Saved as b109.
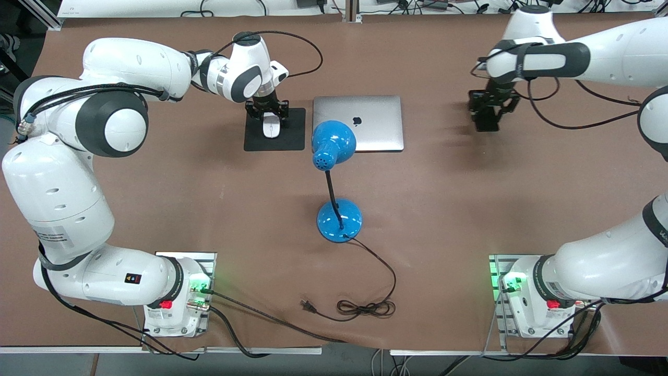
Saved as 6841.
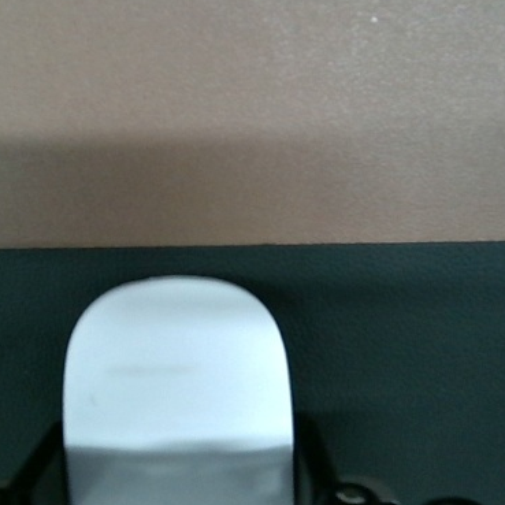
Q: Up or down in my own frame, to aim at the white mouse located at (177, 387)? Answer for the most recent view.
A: Up.
